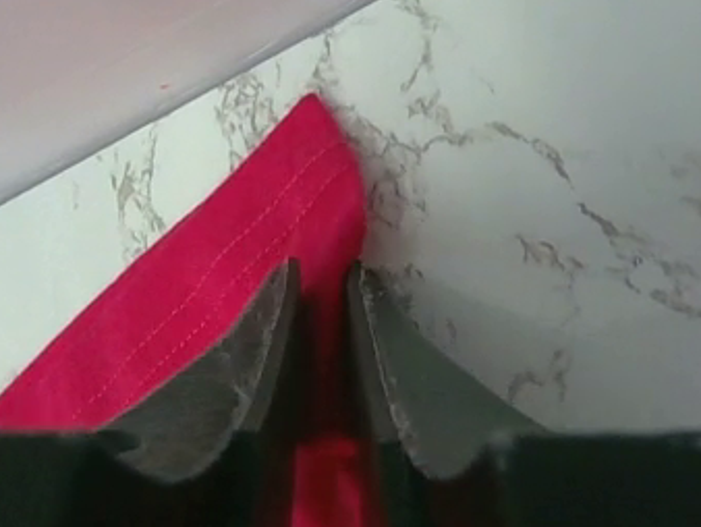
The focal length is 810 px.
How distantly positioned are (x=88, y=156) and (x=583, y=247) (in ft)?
0.43

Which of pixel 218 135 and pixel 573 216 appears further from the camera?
pixel 218 135

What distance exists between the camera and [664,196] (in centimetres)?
12.8

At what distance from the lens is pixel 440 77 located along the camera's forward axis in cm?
15.1

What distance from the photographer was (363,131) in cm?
16.0

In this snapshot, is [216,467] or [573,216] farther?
[573,216]

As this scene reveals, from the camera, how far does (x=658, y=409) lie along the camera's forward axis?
12.7 cm

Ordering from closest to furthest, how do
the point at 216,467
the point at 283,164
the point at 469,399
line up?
the point at 216,467, the point at 469,399, the point at 283,164

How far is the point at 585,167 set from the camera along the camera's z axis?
0.14 metres

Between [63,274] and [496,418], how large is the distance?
15.0 cm

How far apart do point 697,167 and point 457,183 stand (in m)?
0.04

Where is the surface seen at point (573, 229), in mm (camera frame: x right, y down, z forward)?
(37, -6, 136)

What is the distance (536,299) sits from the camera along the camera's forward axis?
13.8cm

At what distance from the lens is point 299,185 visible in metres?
0.16

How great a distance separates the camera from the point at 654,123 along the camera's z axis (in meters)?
0.13

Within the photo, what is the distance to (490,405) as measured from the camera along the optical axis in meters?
0.09

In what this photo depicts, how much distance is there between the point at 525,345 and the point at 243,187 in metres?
0.07

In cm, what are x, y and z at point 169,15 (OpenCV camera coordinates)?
(-3.5, -4.8, 15.4)

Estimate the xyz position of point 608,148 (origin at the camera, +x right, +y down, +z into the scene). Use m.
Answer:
(0.043, -0.019, 0.133)

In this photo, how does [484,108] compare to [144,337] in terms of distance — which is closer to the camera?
[484,108]

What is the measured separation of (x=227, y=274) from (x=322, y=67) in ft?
0.16

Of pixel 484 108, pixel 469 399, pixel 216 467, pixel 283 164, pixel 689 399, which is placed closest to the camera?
pixel 216 467

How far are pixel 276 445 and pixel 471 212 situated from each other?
6.3 centimetres
